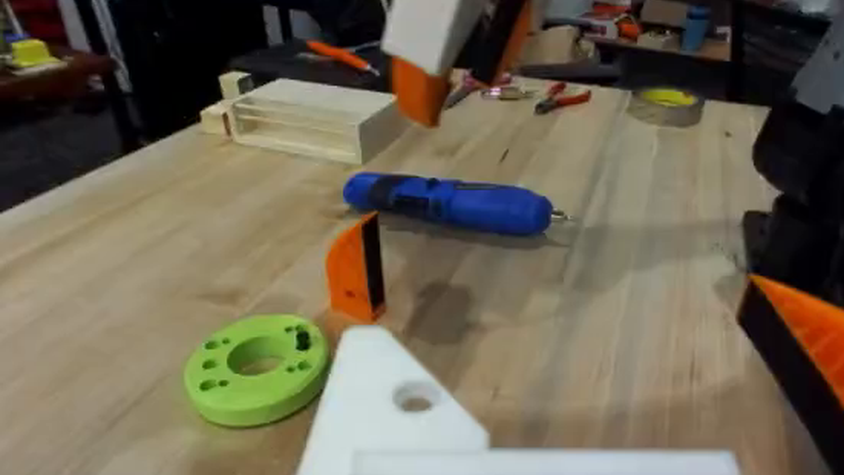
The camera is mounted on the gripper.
breadth of the blue screwdriver: 0.041 m
the blue screwdriver len: 0.226 m
camera range to the blue screwdriver: 0.512 m
